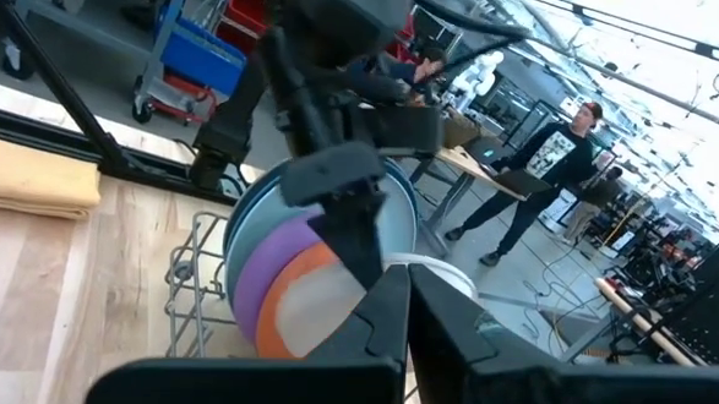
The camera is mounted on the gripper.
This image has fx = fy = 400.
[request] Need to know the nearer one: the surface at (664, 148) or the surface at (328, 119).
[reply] Closer: the surface at (328, 119)
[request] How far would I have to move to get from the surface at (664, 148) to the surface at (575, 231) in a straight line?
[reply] It comes to 1.36 m.
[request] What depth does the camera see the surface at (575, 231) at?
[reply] It's 4.81 m away.
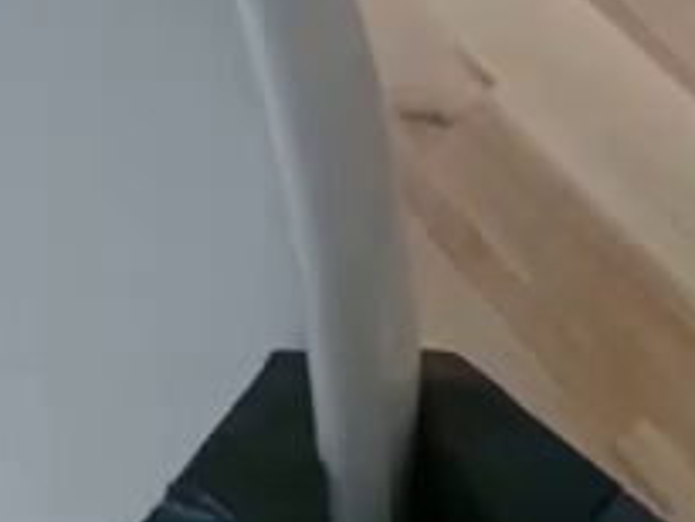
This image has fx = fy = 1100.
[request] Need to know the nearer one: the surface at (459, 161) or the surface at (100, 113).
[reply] Closer: the surface at (100, 113)
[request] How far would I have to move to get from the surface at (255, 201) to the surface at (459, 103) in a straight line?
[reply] It comes to 0.32 m.
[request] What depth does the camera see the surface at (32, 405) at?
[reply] It's 0.16 m away.
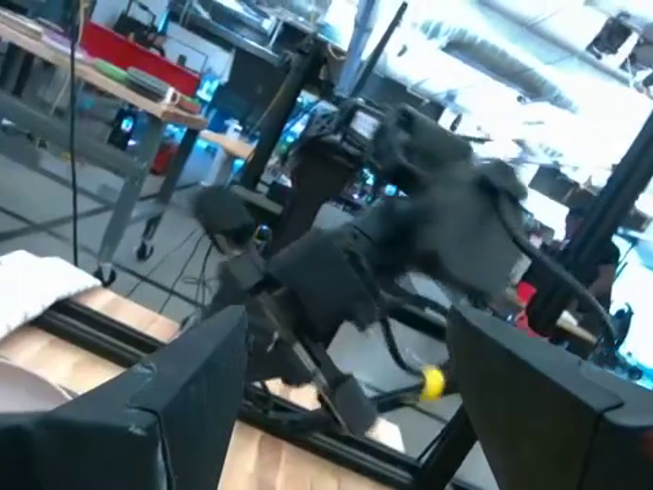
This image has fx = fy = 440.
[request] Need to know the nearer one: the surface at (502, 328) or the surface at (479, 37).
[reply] Closer: the surface at (502, 328)
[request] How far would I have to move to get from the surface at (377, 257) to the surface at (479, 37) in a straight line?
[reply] It comes to 4.62 m.
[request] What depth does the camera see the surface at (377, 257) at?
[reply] It's 0.30 m away.
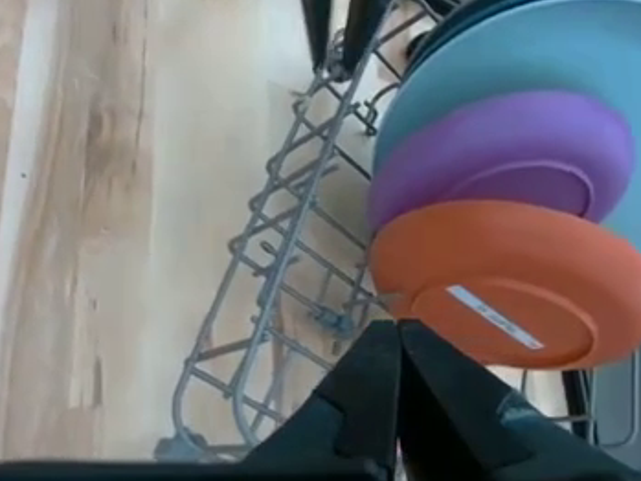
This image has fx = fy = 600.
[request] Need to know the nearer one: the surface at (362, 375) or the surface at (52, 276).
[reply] Closer: the surface at (362, 375)
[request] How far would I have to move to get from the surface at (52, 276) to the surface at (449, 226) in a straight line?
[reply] It comes to 0.23 m.
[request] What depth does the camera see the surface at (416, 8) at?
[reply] It's 0.64 m away.
